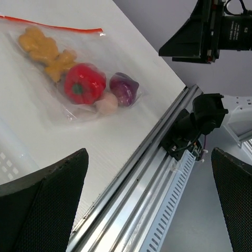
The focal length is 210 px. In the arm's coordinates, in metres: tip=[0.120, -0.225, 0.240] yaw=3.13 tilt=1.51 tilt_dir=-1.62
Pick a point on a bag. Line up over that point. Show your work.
Bag: pixel (66, 68)
Where the gripper would land: (51, 212)
Gap right in the image: about -0.050 m (as if seen from straight overhead; perspective puts the point's pixel right of the landing spot)
Gap up in the image: about 0.269 m
Image right, in the arm's axes = (cos(yaw), sin(yaw)) = (cos(3.13), sin(3.13)) = (-1.000, 0.012)
Image up, in the arm's axes = (-sin(yaw), cos(yaw)) = (-0.012, -1.000)
Move = gap right * image right + gap up * image up = -0.050 * (-1.000, 0.012) + 0.269 * (-0.012, -1.000) = (0.047, -0.270) m
Goal = tip + move = (0.120, -0.225) + (0.047, -0.270) = (0.167, -0.495) m
Distance to move = sqrt(0.047^2 + (-0.270)^2) = 0.274 m
Already lined up (within 0.02 m)? 0.274 >= 0.02, so no
